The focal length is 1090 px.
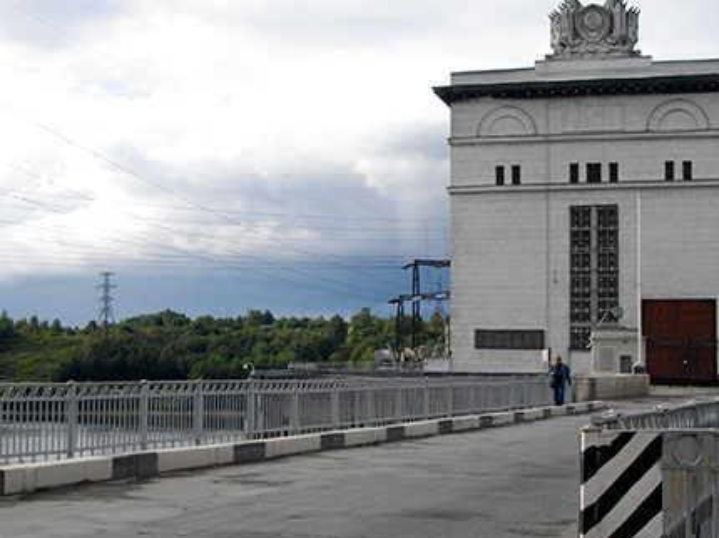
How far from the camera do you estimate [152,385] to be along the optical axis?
52.2 feet

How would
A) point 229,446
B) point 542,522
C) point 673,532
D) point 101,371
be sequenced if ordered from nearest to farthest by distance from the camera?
1. point 673,532
2. point 542,522
3. point 229,446
4. point 101,371

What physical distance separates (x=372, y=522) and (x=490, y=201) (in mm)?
64105

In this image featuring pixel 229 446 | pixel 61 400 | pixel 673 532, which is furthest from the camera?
pixel 229 446

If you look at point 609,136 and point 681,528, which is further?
point 609,136

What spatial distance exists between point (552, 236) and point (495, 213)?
4208mm

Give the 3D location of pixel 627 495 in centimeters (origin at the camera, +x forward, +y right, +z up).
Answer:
(632, 158, -133)

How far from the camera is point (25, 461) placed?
1385 cm

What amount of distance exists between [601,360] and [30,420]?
42.4m

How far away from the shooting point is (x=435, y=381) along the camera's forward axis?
2724 cm

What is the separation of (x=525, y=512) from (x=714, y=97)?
211 feet

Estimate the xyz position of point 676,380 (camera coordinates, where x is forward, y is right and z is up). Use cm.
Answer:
(6613, 1944, -682)

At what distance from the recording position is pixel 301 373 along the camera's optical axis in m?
73.5

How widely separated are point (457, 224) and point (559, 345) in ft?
35.4

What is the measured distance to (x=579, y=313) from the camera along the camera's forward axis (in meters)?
71.3

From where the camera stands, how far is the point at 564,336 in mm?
71132

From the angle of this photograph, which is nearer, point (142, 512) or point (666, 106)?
point (142, 512)

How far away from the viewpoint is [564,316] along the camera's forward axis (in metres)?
71.4

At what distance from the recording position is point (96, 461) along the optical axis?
14.2 m

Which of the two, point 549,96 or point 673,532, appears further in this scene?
point 549,96

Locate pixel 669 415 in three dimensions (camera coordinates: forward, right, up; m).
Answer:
(10.02, 2.89, -1.36)

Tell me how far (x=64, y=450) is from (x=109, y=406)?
999 millimetres

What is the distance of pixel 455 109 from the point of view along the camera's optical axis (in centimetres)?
7525
